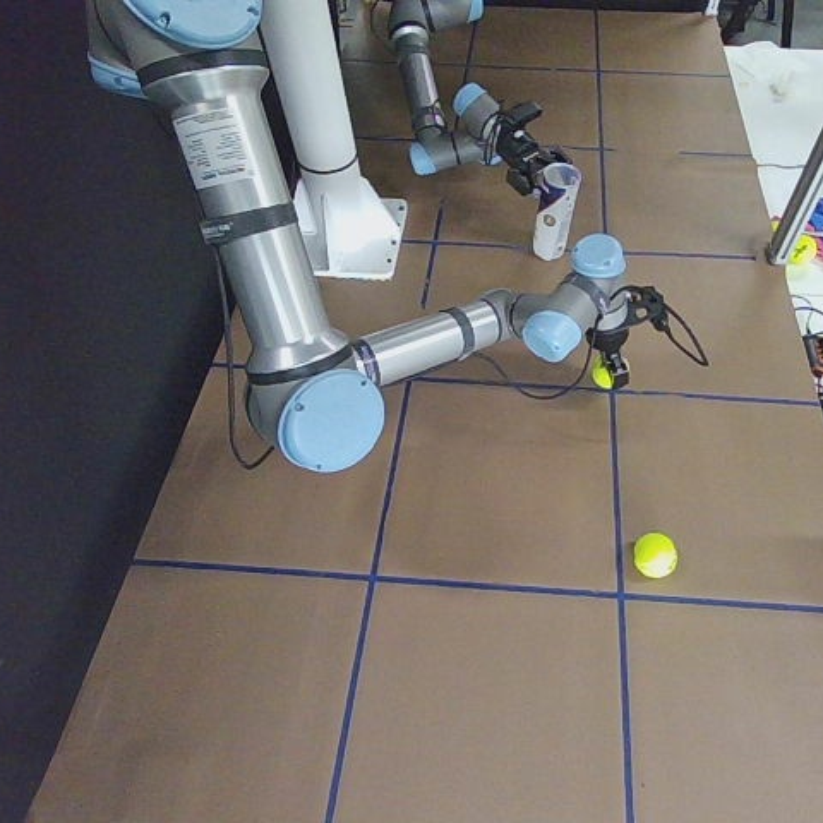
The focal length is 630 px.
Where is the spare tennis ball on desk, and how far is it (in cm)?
(806, 249), 155.0 cm
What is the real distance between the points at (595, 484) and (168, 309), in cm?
89.9
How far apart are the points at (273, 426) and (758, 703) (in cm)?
78.1
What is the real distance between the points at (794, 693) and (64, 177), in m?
1.293
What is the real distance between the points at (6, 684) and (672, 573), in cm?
100.4
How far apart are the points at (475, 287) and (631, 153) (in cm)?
65.0
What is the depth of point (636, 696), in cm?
92.3
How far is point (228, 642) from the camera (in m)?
0.968
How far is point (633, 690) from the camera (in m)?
0.930
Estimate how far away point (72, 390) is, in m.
0.981
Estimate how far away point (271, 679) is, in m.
0.936
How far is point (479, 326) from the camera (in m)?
0.959
